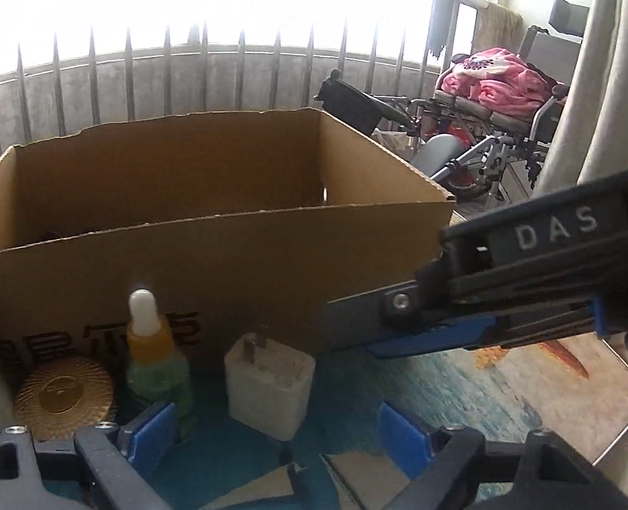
Q: The spot at pixel 244,250 and the spot at pixel 456,114: distance (cm)?
A: Just about 138.5 centimetres.
Q: How far into the scene is the spot at pixel 243,20, counting from the camera (cm)?
A: Depth: 142.4 centimetres.
Q: Compute the depth of the spot at pixel 477,122 in camera coordinates. Answer in cm.
A: 128.1 centimetres from the camera.
Q: Identify whichever of the spot at pixel 456,114 and the spot at pixel 372,490 lies farther from the camera.
A: The spot at pixel 456,114 is further away.
Q: What's the distance from my viewpoint to the spot at pixel 343,215 (cm)?
A: 20.8 centimetres.
